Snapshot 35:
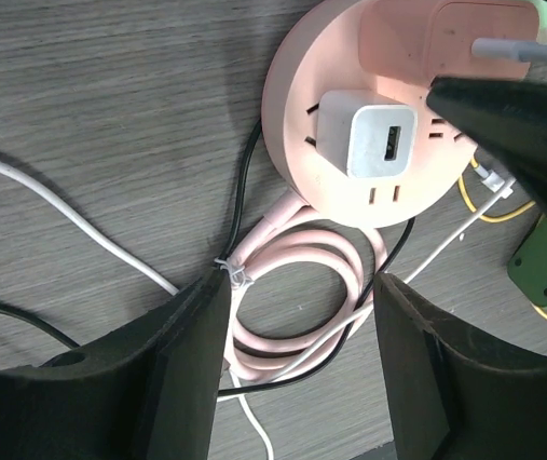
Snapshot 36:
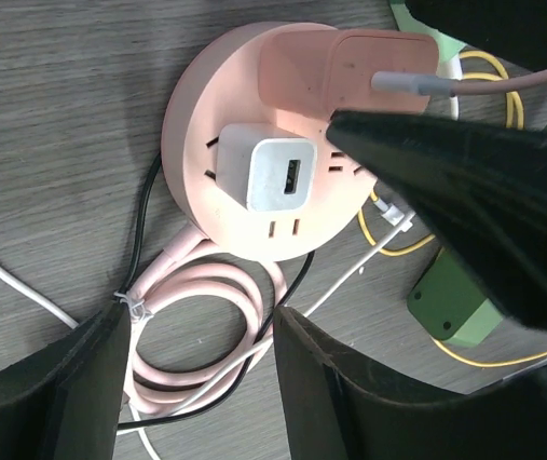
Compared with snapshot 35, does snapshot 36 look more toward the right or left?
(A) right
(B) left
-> A
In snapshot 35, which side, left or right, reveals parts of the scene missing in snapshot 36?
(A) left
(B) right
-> A
